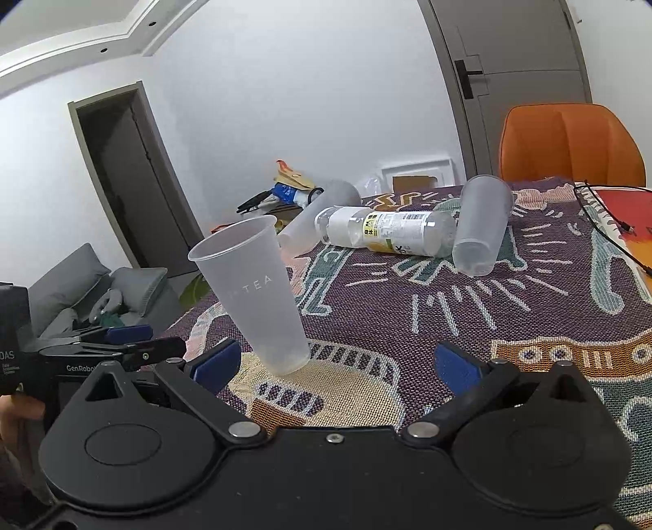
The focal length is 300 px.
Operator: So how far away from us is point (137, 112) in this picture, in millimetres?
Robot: 2046
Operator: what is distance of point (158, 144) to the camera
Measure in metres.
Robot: 2.212
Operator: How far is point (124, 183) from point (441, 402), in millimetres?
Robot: 3221
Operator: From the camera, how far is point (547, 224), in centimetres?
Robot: 37.1
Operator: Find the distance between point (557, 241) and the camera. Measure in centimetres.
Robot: 32.8
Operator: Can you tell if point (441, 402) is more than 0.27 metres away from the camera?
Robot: no
